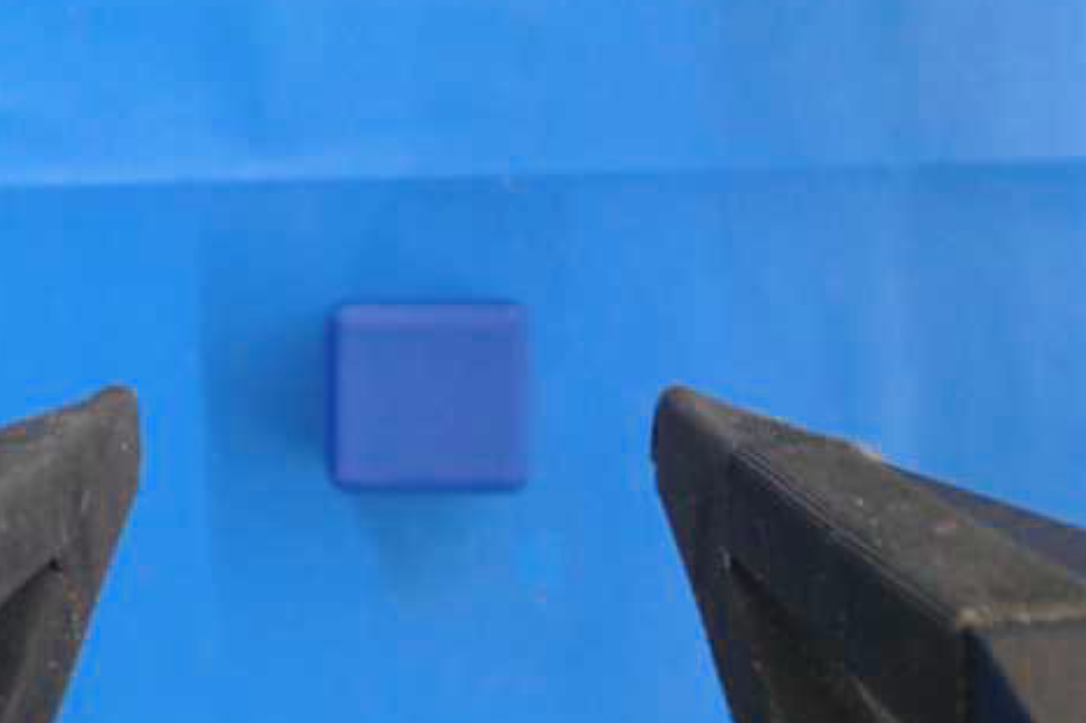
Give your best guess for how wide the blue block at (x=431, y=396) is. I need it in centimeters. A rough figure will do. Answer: roughly 4 cm
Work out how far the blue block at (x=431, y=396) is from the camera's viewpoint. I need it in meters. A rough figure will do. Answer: roughly 0.30 m
